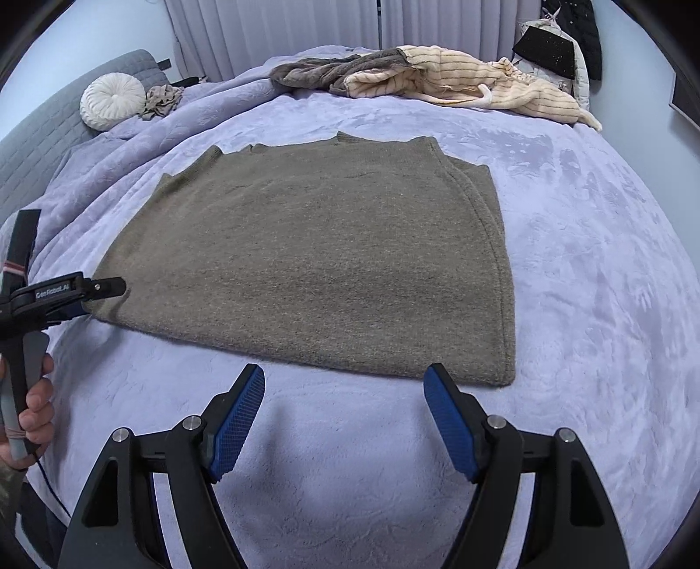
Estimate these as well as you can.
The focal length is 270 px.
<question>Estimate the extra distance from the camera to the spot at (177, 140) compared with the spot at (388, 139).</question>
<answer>133 mm.</answer>
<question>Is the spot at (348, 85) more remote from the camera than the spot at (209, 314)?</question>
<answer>Yes.</answer>
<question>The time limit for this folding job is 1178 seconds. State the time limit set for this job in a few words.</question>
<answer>1178 seconds</answer>
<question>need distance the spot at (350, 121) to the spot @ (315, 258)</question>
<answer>274 mm.</answer>
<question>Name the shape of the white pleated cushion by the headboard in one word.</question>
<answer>Round</answer>
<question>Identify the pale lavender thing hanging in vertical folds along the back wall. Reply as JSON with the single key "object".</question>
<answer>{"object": "curtain"}</answer>
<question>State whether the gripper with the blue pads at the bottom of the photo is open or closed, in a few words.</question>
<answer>It is open.</answer>
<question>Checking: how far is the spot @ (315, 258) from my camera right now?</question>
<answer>200 mm.</answer>
